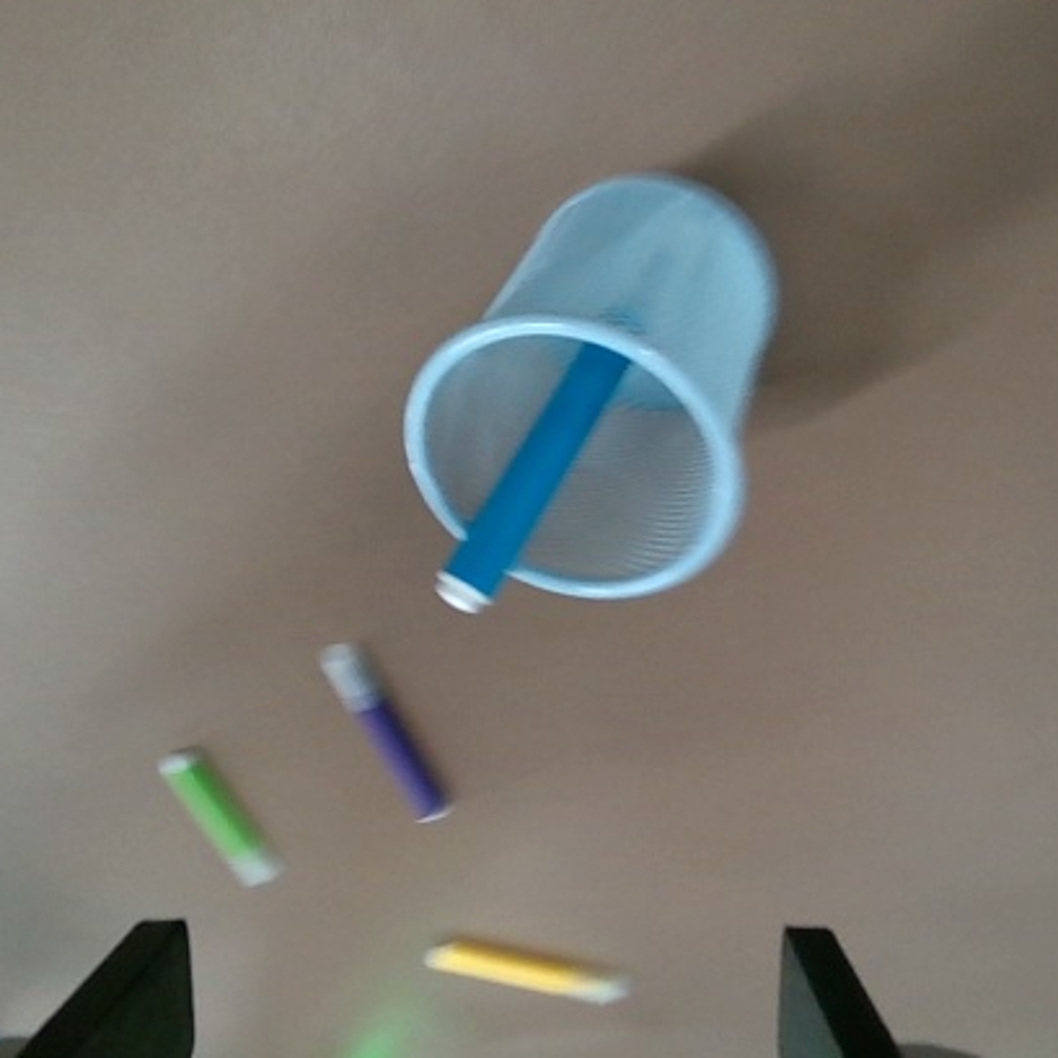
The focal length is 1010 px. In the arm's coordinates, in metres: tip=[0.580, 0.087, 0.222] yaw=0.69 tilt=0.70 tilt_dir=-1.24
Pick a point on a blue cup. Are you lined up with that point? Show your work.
Blue cup: pixel (596, 397)
Where the gripper would land, going straight down: (723, 302)
Error right in the image ≈ -0.026 m
Error up in the image ≈ -0.002 m
Image right, in the arm's axes = (cos(yaw), sin(yaw)) = (cos(0.69), sin(0.69)) = (0.771, 0.637)
Image up, in the arm's axes = (-sin(yaw), cos(yaw)) = (-0.637, 0.771)
Move = error right × image right + error up × image up = -0.026 × (0.771, 0.637) + (-0.002) × (-0.637, 0.771) = (-0.019, -0.018) m
Target = tip + move = (0.580, 0.087) + (-0.019, -0.018) = (0.561, 0.069) m
Length of the move = √((-0.019)² + (-0.018)²) = 0.026 m
Lined up (within 0.02 m)? 0.026 ≥ 0.02, so no
